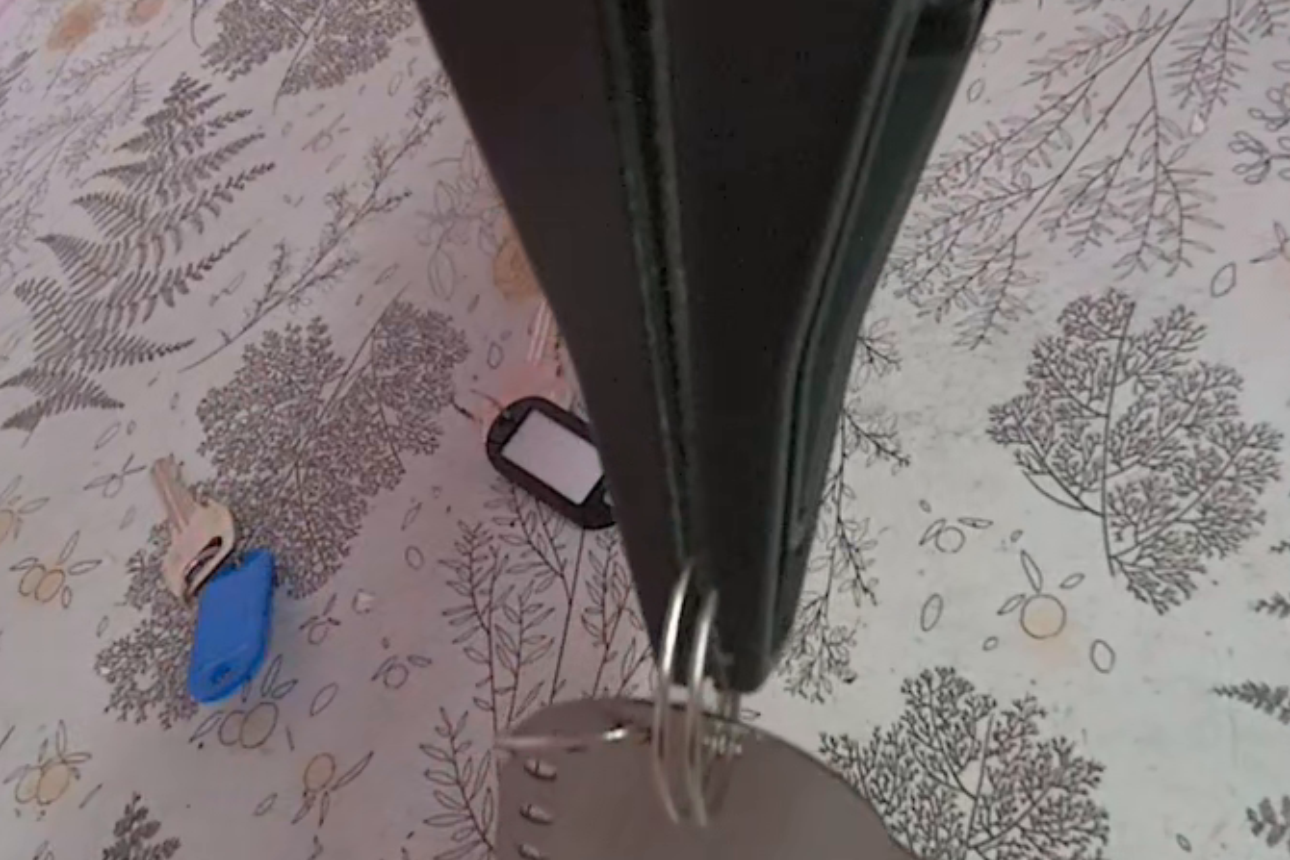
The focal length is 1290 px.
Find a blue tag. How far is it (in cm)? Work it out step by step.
Pixel: (247, 583)
Opposite edges: (222, 701), (241, 552)
Span in pixels = √((241 - 222)² + (701 - 552)²) = 150 px
True span ≈ 3.9 cm
Depth = focal length × true span / span in pixels = 1290 × 3.9 / 150 = 33.5 cm
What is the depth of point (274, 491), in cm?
36.3
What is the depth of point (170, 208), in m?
0.462
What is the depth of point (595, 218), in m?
0.105
